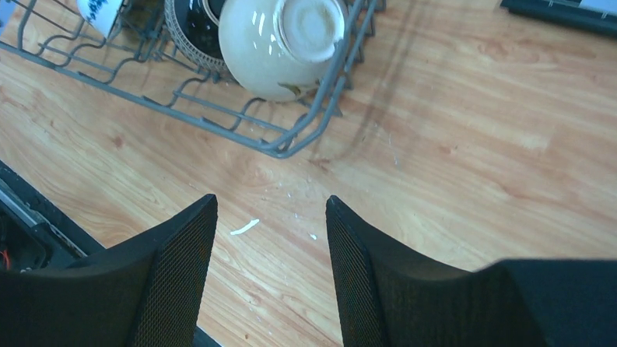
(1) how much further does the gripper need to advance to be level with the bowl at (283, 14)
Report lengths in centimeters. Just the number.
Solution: 16.0
